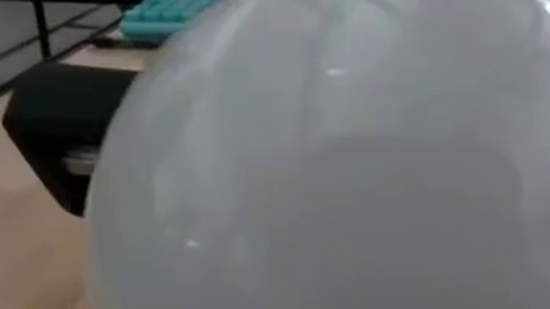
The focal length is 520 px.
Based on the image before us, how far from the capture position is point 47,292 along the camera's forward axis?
235mm

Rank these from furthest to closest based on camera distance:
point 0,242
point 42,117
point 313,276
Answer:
point 0,242, point 42,117, point 313,276

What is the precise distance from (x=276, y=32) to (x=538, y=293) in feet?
0.128

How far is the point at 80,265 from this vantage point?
0.816 feet

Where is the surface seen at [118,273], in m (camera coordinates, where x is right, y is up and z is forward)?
(-0.018, -0.014, 0.060)

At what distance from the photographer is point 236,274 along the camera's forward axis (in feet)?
0.173

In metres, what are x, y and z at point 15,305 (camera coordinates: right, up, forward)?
(-0.117, -0.068, 0.229)

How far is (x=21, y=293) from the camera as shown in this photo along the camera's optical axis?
0.234 meters

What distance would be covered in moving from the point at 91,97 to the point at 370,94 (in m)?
0.098

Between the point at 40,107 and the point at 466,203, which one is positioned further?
the point at 40,107

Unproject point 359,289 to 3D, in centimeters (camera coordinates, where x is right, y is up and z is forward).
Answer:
(0.8, -1.3, 5.1)

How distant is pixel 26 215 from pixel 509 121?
11.28 inches

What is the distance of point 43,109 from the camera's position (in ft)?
0.434

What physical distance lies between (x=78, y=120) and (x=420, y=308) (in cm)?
10.6

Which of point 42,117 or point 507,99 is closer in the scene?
point 507,99

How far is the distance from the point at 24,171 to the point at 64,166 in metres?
0.205

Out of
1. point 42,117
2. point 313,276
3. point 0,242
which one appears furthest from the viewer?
point 0,242

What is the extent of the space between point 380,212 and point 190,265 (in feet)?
0.068

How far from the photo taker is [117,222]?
2.42 inches

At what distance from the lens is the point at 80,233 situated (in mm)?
271

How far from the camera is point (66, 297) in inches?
9.10

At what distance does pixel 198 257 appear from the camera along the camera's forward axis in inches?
2.15

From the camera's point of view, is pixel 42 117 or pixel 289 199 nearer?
pixel 289 199
